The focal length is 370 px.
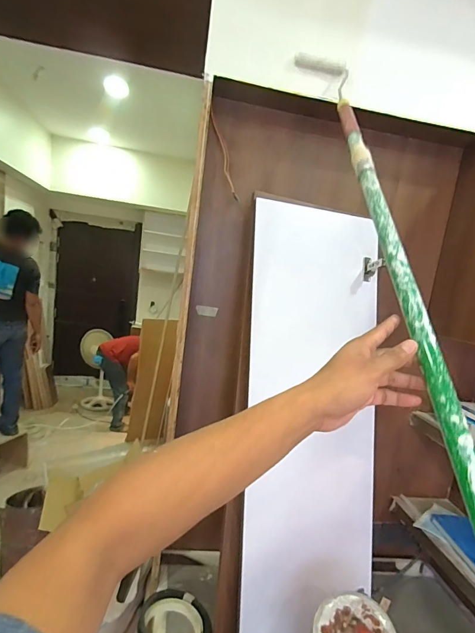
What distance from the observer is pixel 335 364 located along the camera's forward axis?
38.9 cm

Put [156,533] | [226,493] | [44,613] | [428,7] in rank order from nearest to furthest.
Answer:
[44,613]
[156,533]
[226,493]
[428,7]

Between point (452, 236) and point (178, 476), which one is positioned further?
point (452, 236)

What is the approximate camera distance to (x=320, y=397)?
0.369 m

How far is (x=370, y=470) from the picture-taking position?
892 millimetres

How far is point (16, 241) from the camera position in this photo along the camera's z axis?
2.534 metres

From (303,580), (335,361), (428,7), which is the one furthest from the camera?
(428,7)

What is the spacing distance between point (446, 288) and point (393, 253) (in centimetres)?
62.8

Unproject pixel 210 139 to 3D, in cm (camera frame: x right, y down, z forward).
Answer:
(-6.6, -43.4, 95.3)

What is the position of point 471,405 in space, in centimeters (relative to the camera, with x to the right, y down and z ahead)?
(63.9, 24.6, 98.7)

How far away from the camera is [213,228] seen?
98.1 cm

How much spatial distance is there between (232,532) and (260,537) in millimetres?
71

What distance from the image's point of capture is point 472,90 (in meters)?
1.002

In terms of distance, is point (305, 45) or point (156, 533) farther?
point (305, 45)

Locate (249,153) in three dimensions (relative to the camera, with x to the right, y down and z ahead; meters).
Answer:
(0.031, -0.410, 0.977)

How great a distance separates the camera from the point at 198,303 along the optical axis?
1.008 m

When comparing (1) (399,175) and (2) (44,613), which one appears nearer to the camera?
(2) (44,613)

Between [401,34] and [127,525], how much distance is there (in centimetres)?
114.2

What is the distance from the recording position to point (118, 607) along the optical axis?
45.51 inches

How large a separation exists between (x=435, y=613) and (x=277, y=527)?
73.0cm

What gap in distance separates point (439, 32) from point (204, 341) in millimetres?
937

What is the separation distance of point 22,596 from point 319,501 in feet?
2.472

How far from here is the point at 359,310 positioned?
3.112 ft
